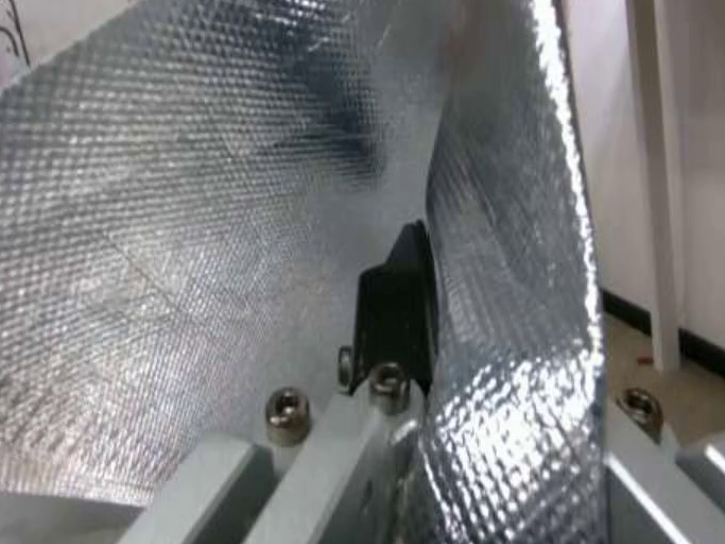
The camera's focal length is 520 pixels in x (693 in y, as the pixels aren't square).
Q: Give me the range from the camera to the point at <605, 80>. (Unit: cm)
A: 130 cm
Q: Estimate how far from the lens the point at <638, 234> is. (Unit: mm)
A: 1273 mm
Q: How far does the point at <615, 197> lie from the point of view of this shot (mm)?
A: 1336 mm
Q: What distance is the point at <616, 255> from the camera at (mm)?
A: 1375 mm
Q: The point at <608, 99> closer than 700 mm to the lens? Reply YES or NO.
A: NO
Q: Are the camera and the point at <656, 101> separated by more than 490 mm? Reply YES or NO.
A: YES
